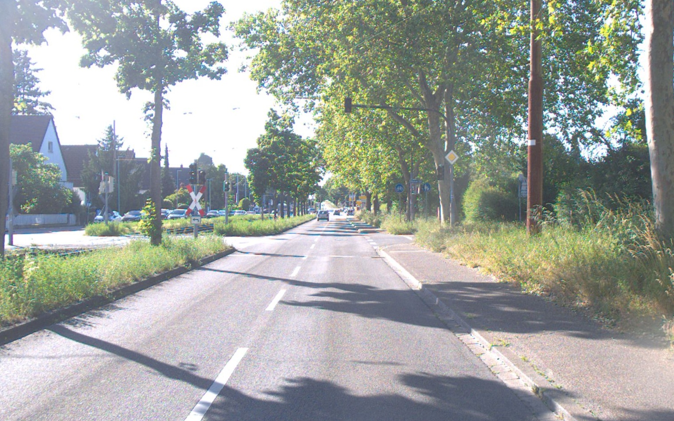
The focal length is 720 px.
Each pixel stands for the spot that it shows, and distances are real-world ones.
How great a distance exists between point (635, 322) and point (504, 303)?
267cm

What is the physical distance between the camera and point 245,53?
106 ft

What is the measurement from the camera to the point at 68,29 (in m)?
12.2

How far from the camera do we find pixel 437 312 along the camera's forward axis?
10766 mm

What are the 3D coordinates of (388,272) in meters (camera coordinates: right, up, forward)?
(1.29, -1.46, 17.74)

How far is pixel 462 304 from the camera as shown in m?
10.9

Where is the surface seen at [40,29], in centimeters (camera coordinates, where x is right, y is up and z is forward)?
(-497, 289, 1212)

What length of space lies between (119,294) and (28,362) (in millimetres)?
5302

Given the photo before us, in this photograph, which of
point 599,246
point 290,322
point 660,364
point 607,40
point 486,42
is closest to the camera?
point 660,364

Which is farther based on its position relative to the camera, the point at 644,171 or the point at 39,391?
the point at 644,171

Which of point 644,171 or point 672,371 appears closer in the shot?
point 672,371

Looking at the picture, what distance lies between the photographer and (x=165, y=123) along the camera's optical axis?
21.6 meters

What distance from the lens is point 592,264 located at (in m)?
10.1

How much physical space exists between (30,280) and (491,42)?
58.8ft

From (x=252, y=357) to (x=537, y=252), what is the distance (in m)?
7.47

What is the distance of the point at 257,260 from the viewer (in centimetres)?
2141

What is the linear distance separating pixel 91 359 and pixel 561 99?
2879 cm

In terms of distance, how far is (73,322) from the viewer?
969 centimetres

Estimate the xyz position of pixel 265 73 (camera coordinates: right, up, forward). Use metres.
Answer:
(-3.05, 5.60, 30.75)

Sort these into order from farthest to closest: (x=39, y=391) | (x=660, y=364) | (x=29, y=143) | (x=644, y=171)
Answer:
1. (x=29, y=143)
2. (x=644, y=171)
3. (x=660, y=364)
4. (x=39, y=391)

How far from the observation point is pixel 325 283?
49.5 feet

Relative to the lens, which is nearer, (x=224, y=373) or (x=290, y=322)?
(x=224, y=373)

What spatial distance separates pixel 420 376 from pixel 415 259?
13.9m
